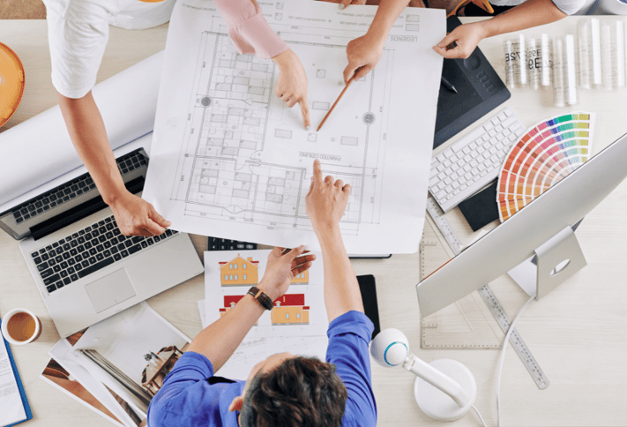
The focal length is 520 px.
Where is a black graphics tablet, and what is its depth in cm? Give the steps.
Pixel: (468, 93)
Endpoints: (435, 147), (477, 48)
Size in pixels = sqrt((477 - 435)**2 + (147 - 48)**2) = 108 px
Physical size ~ 24.2 cm
Depth = focal length * physical size / size in pixels = 520 * 24.2 / 108 = 116.5 cm
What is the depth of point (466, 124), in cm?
116.9
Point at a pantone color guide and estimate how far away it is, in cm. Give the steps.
Pixel: (543, 159)
Endpoints: (498, 203), (591, 113)
Size in pixels = sqrt((591 - 498)**2 + (203 - 113)**2) = 129 px
Physical size ~ 28.7 cm
Depth = focal length * physical size / size in pixels = 520 * 28.7 / 129 = 115.7 cm
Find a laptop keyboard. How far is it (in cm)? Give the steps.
Pixel: (87, 252)
Endpoints: (38, 268), (177, 231)
Size in pixels = sqrt((177 - 38)**2 + (268 - 231)**2) = 144 px
Physical size ~ 31.2 cm
Depth = focal length * physical size / size in pixels = 520 * 31.2 / 144 = 112.7 cm
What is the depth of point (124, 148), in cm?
111.4
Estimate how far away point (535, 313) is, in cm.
113.7
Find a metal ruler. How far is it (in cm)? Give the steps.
Pixel: (490, 299)
Endpoints: (427, 200), (545, 387)
Size in pixels = sqrt((545 - 427)**2 + (387 - 200)**2) = 221 px
Physical size ~ 48.4 cm
Depth = focal length * physical size / size in pixels = 520 * 48.4 / 221 = 113.9 cm
